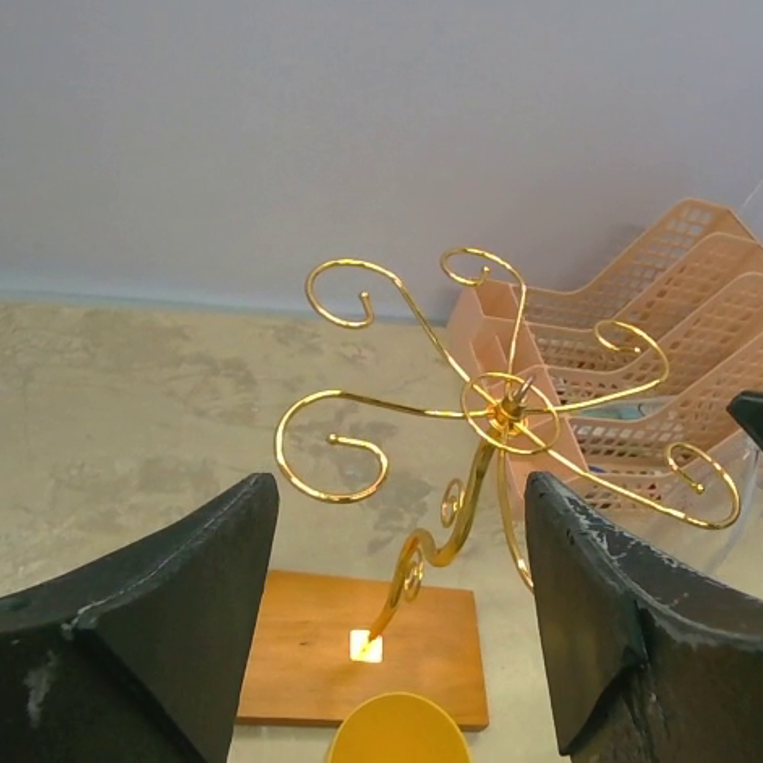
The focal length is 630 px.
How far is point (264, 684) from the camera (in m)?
0.480
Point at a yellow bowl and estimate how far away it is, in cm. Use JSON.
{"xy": [397, 729], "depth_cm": 37.6}
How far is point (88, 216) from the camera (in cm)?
67.1
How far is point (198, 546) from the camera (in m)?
0.096
